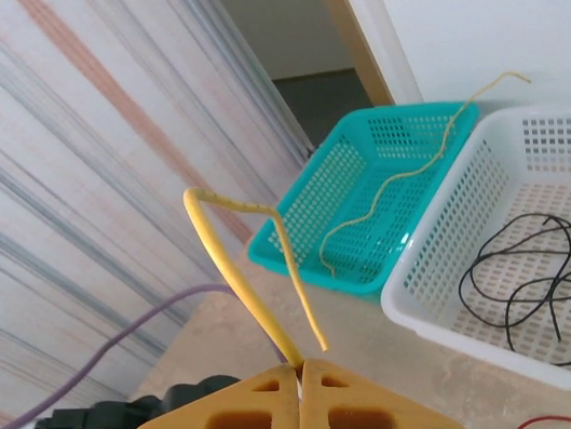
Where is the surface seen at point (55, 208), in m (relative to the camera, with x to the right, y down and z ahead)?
(-0.377, -0.010, 0.707)

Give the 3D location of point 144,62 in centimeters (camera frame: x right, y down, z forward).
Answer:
(-25.1, -27.1, 77.1)

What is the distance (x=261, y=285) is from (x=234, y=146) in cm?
31.9

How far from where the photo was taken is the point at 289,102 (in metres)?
3.269

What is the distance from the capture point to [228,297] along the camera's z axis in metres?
0.798

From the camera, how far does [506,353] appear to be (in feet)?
1.198

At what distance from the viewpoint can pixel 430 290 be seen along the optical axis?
0.514 meters

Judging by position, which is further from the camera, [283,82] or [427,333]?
[283,82]

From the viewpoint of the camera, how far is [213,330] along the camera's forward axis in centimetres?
76.2

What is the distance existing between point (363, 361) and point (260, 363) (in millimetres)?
176

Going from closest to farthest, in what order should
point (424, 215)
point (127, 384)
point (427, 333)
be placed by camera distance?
1. point (427, 333)
2. point (424, 215)
3. point (127, 384)

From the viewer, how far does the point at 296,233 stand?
2.385 feet

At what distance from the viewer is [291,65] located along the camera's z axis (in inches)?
132.05

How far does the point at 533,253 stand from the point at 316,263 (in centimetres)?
33.0

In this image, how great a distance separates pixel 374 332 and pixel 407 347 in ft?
0.181

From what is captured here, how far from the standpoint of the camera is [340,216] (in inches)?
30.32

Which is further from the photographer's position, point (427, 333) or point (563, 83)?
point (563, 83)

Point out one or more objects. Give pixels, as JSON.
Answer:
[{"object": "yellow cable", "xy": [247, 287]}]
